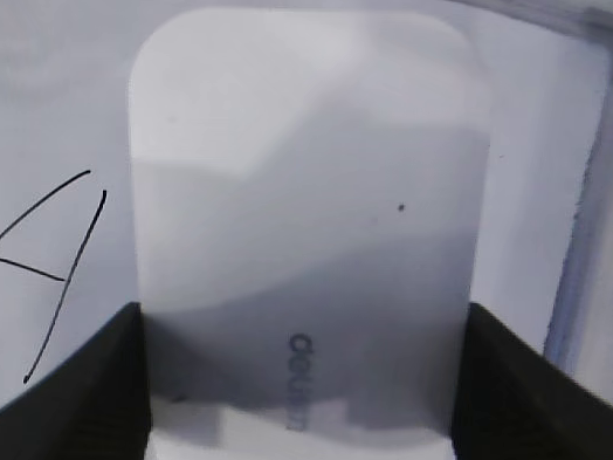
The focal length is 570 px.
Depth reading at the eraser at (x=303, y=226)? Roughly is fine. about 10 cm
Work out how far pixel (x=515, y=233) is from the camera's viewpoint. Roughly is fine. about 38 cm
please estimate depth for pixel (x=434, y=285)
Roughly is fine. about 11 cm
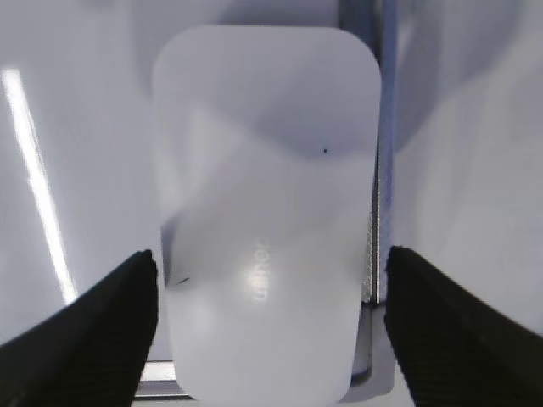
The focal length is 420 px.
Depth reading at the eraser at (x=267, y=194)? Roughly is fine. about 12 cm
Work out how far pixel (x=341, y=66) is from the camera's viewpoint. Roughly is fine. about 11 cm
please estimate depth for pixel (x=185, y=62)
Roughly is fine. about 11 cm
